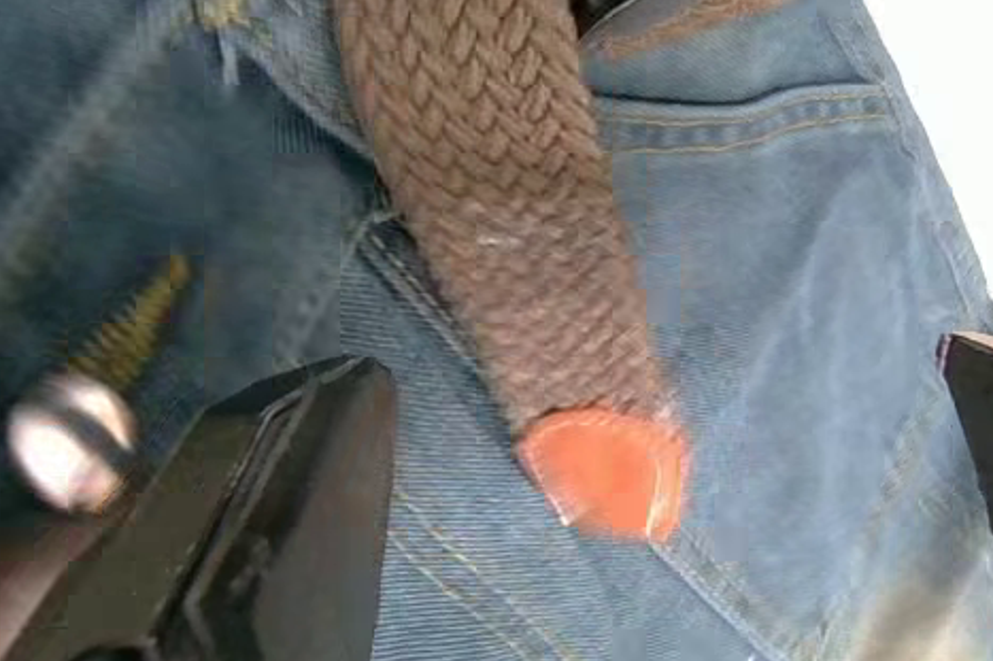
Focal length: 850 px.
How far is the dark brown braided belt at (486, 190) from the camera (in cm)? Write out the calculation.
Actual size ~ 3.0 cm
Edge pixels: (400, 209), (608, 164)
Size in the image = sqrt((608 - 400)**2 + (209 - 164)**2) = 213 px
Distance = focal length * actual size / size in the image = 850 * 3.0 / 213 = 12.0 cm
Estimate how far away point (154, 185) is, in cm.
10.3
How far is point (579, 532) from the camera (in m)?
0.172
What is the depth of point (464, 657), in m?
0.155
